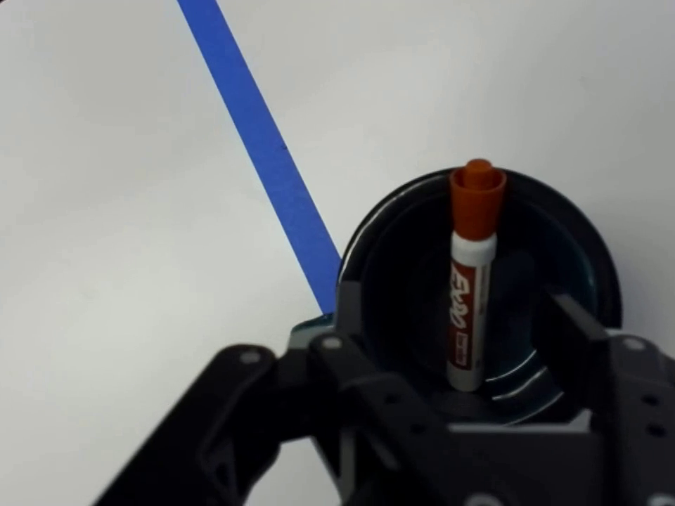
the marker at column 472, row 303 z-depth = 20.8 cm
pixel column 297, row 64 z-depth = 32.0 cm
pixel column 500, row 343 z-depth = 24.9 cm
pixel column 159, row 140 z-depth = 34.0 cm
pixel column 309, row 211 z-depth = 30.9 cm
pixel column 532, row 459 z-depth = 8.8 cm
